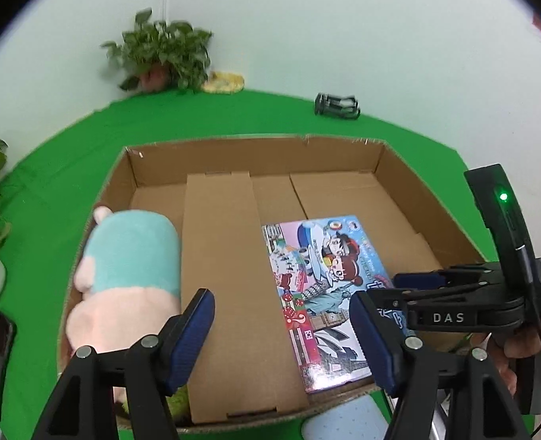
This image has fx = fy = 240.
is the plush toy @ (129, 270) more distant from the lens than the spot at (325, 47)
No
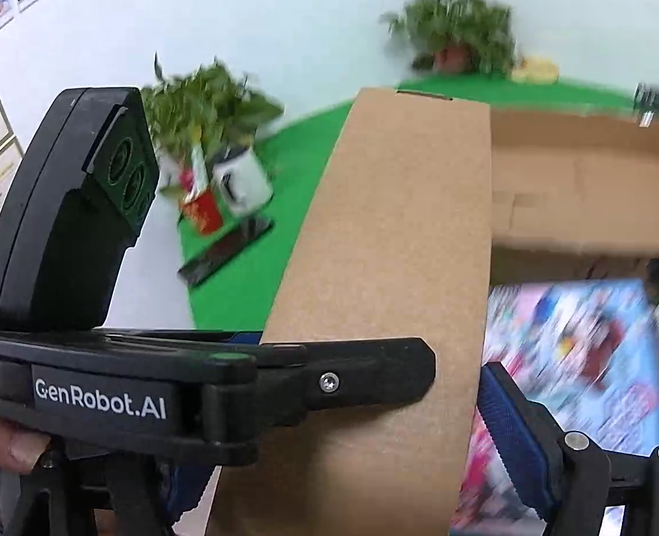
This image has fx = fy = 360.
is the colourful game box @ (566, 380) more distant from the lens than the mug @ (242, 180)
No
